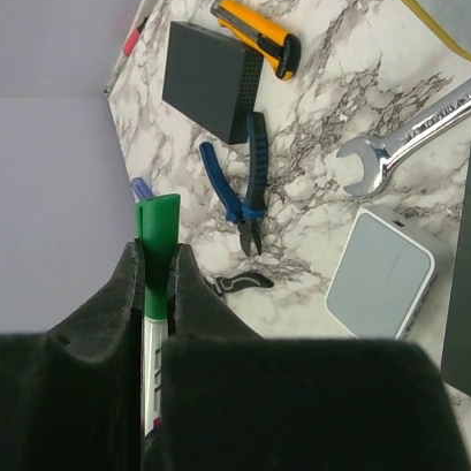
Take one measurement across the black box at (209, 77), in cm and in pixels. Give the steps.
Actual size ≈ 10.1 cm
Opposite edges: (201, 125), (218, 33)
Size in the image = √((218 − 201)² + (125 − 33)²) = 94 px
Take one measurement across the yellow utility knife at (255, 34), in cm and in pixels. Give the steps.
Actual size ≈ 3.2 cm
Opposite edges: (247, 44), (269, 20)
Size in the image = √((269 − 247)² + (44 − 20)²) = 33 px
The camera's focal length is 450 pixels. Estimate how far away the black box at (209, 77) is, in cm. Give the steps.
Depth = focal length × actual size ÷ size in the image = 450 × 10.1 ÷ 94 = 48.4 cm
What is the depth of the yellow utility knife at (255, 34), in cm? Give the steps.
Depth = focal length × actual size ÷ size in the image = 450 × 3.2 ÷ 33 = 43.6 cm
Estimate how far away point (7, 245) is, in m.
0.715
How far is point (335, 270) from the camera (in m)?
0.403
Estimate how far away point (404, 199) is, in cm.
33.4
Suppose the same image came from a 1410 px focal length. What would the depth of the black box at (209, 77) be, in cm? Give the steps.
Depth = focal length × actual size ÷ size in the image = 1410 × 10.1 ÷ 94 = 151.5 cm
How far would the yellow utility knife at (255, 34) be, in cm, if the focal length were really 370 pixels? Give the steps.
Depth = focal length × actual size ÷ size in the image = 370 × 3.2 ÷ 33 = 35.9 cm
